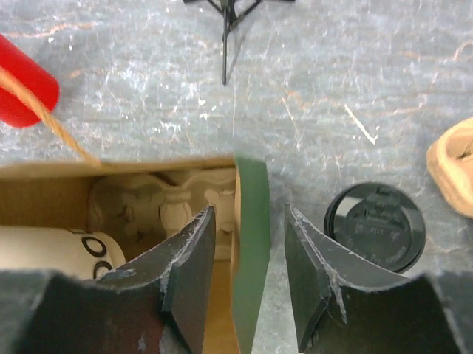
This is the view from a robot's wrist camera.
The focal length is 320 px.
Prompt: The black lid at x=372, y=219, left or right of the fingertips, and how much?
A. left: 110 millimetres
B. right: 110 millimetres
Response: B

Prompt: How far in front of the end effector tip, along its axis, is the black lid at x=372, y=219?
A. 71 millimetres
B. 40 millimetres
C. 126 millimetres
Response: A

